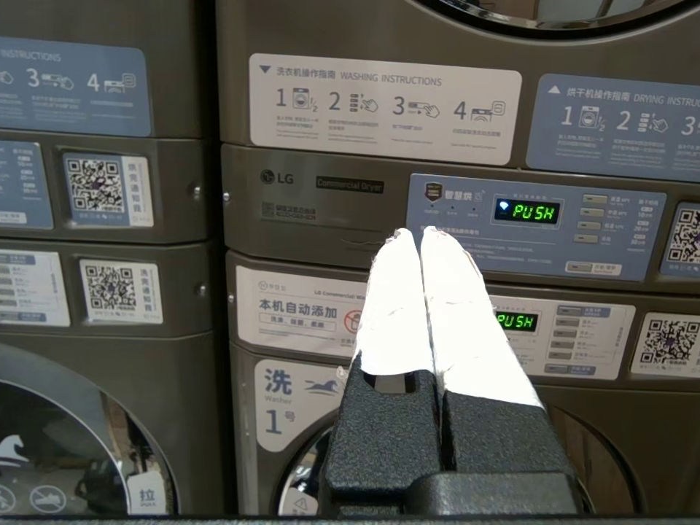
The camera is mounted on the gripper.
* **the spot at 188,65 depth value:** 0.562m
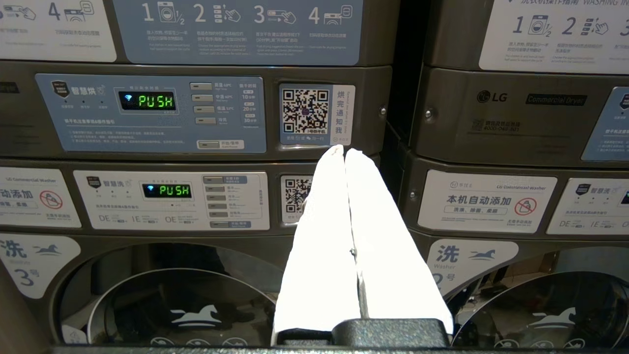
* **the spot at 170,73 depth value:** 0.402m
